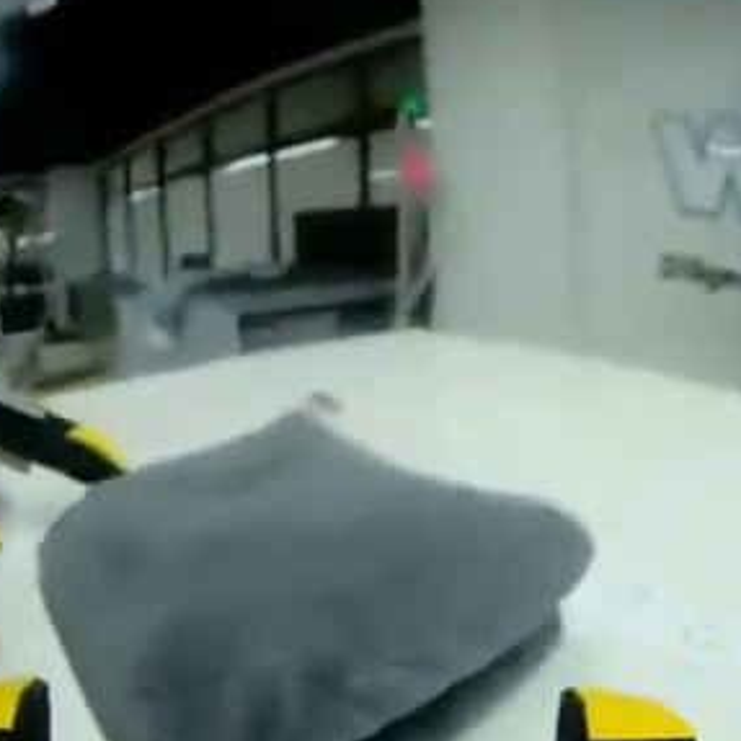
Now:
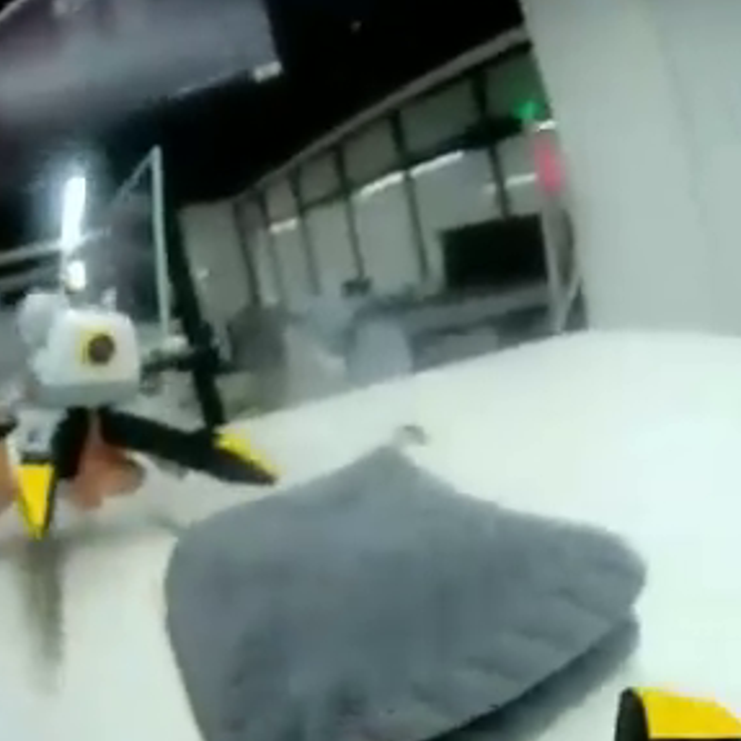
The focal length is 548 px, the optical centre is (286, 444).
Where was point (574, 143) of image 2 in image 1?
[450, 142]
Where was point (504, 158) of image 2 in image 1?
[373, 150]
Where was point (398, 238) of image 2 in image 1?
[255, 217]
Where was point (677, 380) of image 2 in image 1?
[501, 404]
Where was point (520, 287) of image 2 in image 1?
[363, 278]
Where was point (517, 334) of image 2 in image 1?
[358, 323]
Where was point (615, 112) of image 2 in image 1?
[499, 115]
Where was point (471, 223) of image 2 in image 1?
[327, 209]
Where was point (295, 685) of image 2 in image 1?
moved
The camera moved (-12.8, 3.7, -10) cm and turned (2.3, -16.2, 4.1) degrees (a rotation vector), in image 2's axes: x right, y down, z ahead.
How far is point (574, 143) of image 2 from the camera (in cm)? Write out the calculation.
Match in image 1: (450, 142)
Lens distortion: too large to triangulate
Depth by eye ~ 213.8 cm
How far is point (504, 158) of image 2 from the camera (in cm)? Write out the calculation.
Match in image 1: (373, 150)
Lens distortion: too large to triangulate
Depth by eye ~ 324.3 cm
